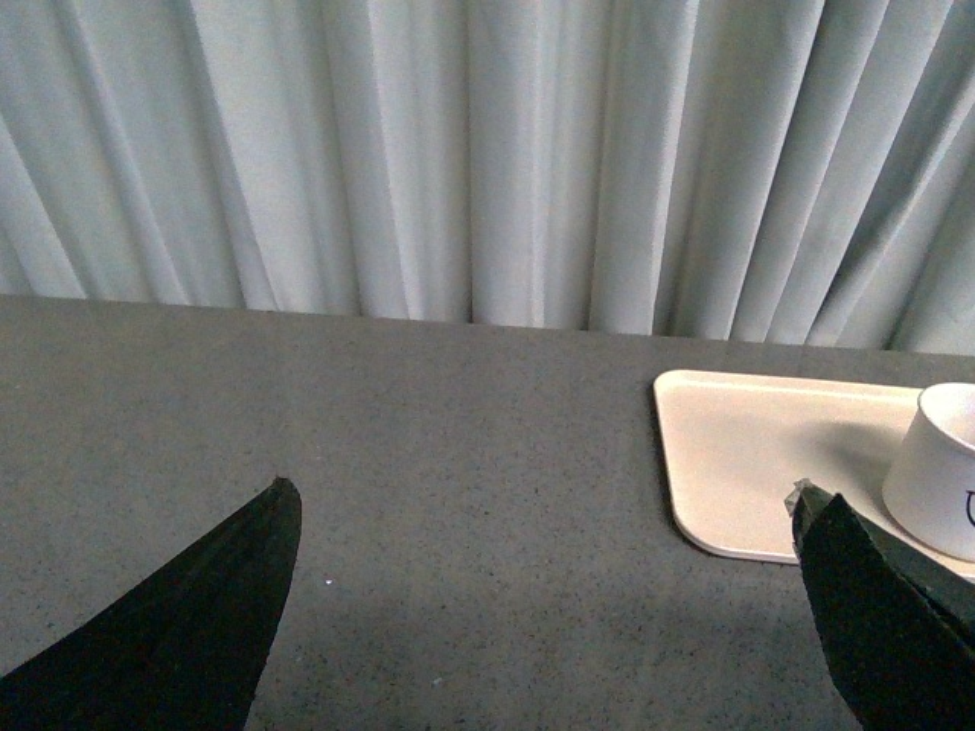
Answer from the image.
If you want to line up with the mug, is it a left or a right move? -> right
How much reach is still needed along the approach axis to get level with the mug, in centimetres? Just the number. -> 22.0
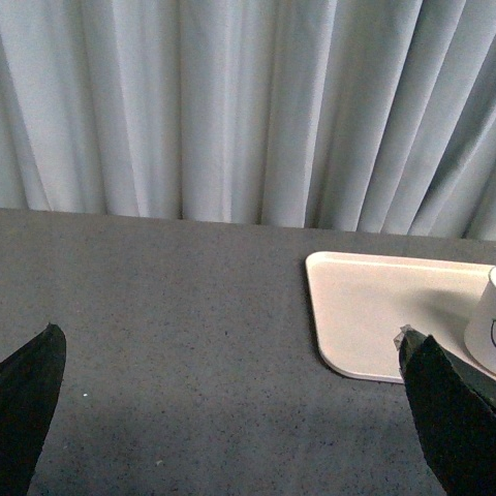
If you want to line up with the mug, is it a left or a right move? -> right
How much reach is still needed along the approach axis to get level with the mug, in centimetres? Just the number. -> 21.7
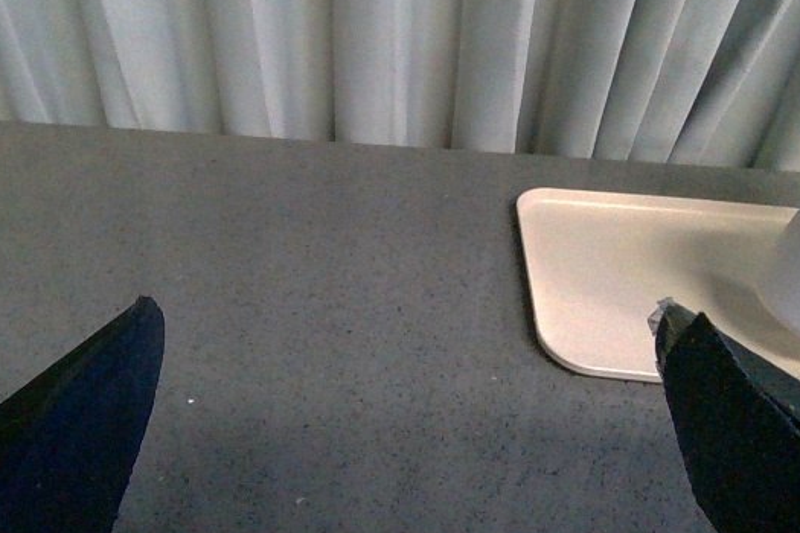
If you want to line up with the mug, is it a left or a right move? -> right
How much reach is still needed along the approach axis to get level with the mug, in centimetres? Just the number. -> 22.0
